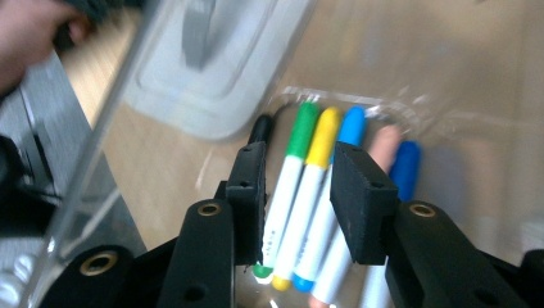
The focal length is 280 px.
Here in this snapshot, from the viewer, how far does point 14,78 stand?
32.3 centimetres

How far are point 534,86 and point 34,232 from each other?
637 millimetres

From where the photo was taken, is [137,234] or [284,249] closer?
[284,249]

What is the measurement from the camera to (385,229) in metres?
0.074

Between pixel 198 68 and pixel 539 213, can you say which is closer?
pixel 539 213

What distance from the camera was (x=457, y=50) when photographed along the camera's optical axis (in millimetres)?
214

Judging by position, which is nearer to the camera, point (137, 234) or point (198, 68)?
point (137, 234)

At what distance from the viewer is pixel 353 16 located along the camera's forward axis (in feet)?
0.814

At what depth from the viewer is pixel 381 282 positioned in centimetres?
17.6

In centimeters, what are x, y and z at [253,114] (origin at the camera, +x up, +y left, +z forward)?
(3.4, 1.6, 24.4)

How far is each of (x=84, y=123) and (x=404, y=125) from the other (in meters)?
1.362

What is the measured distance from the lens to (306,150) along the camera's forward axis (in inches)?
8.26

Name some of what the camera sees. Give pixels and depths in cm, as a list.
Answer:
- green marker [290, 172]: 20.7 cm
- yellow marker [312, 186]: 20.1 cm
- blue-capped marker [321, 222]: 19.5 cm

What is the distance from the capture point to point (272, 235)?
0.199 meters

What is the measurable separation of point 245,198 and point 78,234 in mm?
289

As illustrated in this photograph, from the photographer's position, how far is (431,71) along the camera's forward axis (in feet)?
0.707

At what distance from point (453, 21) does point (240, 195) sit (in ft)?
0.792

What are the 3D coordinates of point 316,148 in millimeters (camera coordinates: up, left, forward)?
(4, -33, 206)
